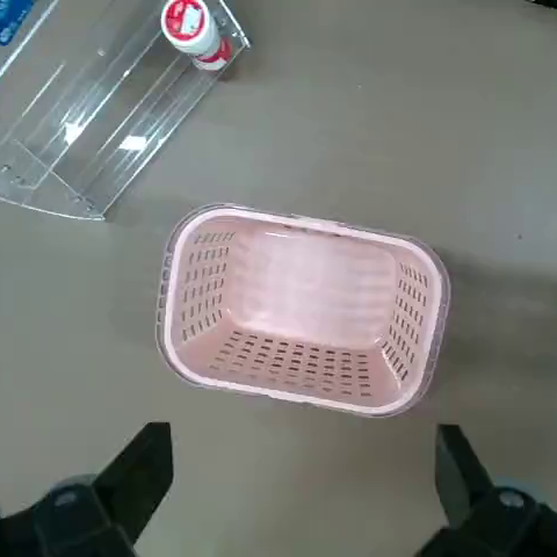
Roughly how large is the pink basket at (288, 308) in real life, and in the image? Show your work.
Physical span ≈ 29.9 cm
Opposite edges: (161, 284), (441, 335)
Span in the image = sqrt((441 - 161)^2 + (335 - 284)^2) = 285 px
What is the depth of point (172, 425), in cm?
68.3
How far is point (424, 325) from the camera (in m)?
0.491
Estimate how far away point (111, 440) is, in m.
0.688
